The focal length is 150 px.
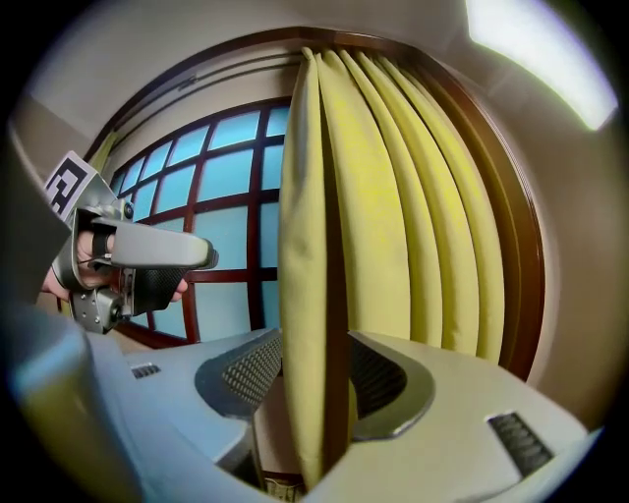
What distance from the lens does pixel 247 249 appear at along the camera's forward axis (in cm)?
44.0

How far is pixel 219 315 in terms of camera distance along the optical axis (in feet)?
1.370

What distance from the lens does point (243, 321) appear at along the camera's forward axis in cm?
41.5

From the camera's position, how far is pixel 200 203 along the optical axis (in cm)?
46.2

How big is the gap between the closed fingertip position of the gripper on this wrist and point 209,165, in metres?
0.712

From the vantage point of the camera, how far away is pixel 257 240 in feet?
1.450

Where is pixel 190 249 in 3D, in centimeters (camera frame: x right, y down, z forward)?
(-11.5, -0.5, 11.2)

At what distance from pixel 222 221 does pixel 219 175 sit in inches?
7.98

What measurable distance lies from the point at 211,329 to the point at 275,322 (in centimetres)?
24.0

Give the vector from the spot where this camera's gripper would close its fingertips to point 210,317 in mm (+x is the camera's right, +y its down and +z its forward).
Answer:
(-347, 162, 310)

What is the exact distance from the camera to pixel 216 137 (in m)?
0.502

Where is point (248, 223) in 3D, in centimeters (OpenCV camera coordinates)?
(-21.9, -10.0, 45.0)

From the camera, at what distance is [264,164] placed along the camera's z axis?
18.81 inches

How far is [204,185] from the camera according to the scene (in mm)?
472

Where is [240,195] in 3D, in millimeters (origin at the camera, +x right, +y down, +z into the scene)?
(-263, -208, 464)

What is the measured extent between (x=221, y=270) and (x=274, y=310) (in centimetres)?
21.9

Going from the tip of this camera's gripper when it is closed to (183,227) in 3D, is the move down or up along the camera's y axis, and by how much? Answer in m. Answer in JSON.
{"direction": "up", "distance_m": 0.156}

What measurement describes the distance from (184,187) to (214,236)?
1.015ft

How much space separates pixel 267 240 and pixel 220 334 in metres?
0.357

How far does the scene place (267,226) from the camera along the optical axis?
450 mm

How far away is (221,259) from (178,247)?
15.21 inches
